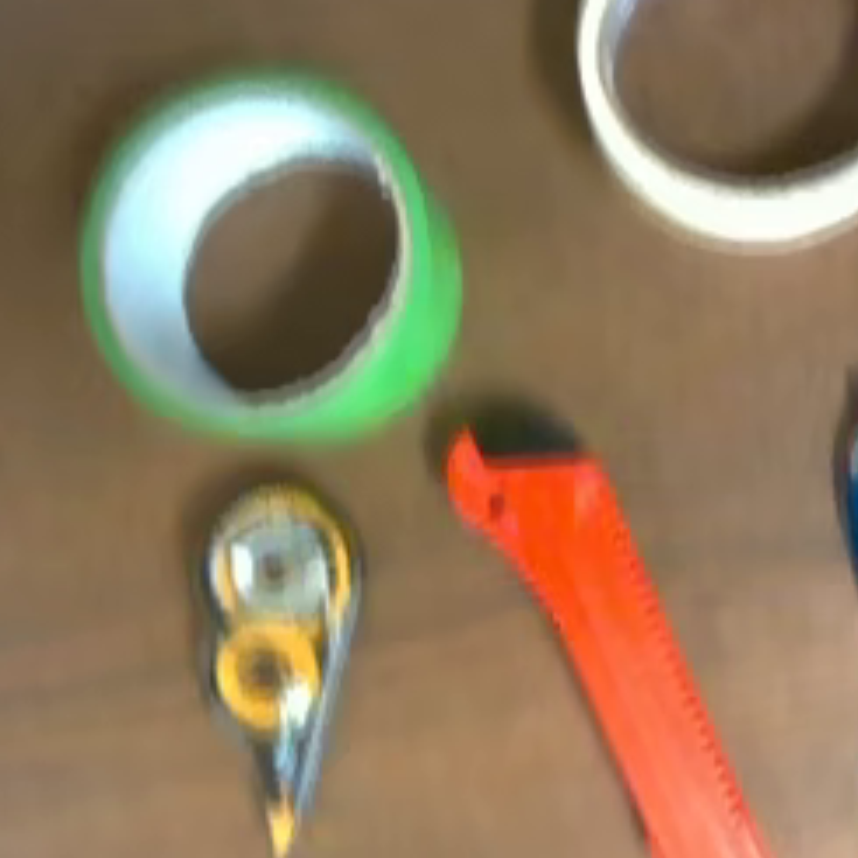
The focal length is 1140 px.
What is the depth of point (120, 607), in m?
0.33
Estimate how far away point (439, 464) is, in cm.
31.3
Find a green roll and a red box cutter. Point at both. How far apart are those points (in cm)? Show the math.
Green roll: at (253, 127), depth ~ 30.2 cm
Red box cutter: at (527, 485), depth ~ 29.2 cm
Offset across the image ~ 11.8 cm
Depth offset = 30.2 - 29.2 = 1.0 cm
Straight-line distance = sqrt(offset across the image**2 + depth offset**2) = sqrt(11.8**2 + 1.0**2) = 11.8 cm
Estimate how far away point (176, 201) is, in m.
0.31
